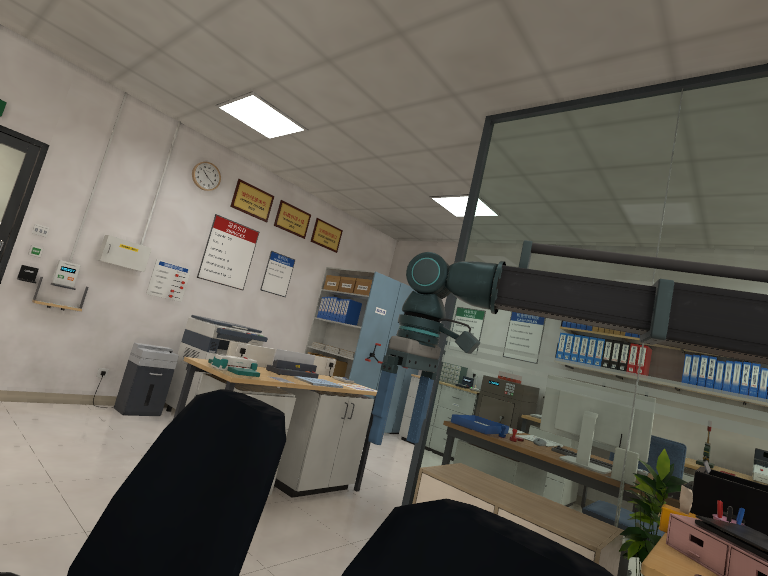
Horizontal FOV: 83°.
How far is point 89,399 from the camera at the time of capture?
3.969 metres

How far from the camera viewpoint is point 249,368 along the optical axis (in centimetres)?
276.6

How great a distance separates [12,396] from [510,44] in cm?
450.1

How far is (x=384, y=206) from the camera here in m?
5.484

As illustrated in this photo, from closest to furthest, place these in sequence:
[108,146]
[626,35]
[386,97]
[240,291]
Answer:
1. [626,35]
2. [386,97]
3. [108,146]
4. [240,291]

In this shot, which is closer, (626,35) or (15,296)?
(626,35)

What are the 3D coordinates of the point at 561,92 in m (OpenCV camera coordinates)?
(1.059, -1.167, 2.578)

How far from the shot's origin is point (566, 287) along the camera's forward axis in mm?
561

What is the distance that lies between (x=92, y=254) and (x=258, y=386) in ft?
7.503

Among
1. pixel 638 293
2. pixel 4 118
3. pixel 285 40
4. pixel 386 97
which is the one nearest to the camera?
pixel 638 293

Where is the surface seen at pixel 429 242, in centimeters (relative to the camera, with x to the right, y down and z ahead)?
(69.9, -69.9, 663.8)

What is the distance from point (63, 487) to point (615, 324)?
2.931m

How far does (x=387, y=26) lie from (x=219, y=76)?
1.593m

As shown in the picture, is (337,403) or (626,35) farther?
(337,403)

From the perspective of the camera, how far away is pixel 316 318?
576.9cm

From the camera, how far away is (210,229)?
469.1 cm

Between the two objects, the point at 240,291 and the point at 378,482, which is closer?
the point at 378,482

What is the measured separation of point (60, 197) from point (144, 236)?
0.717m

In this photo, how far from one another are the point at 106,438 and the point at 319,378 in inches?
64.29

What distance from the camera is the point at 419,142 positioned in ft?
11.815

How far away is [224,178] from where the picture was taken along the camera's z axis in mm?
4757

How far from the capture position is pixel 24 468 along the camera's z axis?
2.472 meters

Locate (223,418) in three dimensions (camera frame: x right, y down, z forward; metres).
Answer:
(-0.261, 0.212, 0.703)
